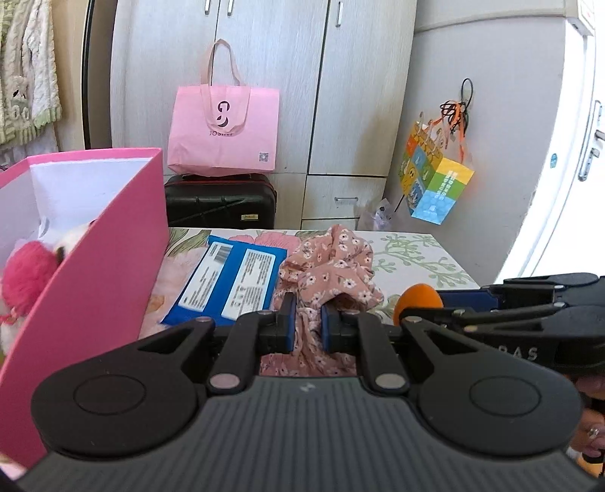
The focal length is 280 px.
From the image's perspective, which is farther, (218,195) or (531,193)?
(218,195)

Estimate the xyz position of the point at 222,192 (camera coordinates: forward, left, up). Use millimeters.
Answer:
(756, 231, 115)

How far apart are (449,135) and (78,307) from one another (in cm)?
82.8

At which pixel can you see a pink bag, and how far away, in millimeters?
(225,133), 742 millimeters

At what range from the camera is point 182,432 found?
4.1cm

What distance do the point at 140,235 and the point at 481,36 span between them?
91.3 cm

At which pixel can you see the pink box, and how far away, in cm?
[98,257], 12.8 cm

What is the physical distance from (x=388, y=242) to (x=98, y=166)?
372 mm

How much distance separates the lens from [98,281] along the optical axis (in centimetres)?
12.7

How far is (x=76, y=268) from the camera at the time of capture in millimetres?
103

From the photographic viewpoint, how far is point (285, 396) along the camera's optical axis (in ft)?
0.180

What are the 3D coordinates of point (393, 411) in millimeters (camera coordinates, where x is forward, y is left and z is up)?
(49, -19, -38)

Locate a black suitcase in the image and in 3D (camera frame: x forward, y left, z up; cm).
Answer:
(221, 201), at (74.3, 22.8, 8.9)

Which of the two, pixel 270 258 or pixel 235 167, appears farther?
pixel 235 167

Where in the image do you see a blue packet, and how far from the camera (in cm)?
[231,288], 22.7 cm

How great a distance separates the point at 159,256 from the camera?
0.858 feet

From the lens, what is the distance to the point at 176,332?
0.275ft

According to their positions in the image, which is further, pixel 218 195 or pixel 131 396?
pixel 218 195

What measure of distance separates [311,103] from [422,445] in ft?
3.178

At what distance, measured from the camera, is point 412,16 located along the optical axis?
76.8cm

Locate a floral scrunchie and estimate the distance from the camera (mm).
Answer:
(333, 265), 147 mm

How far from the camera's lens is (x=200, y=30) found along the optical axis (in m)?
0.656
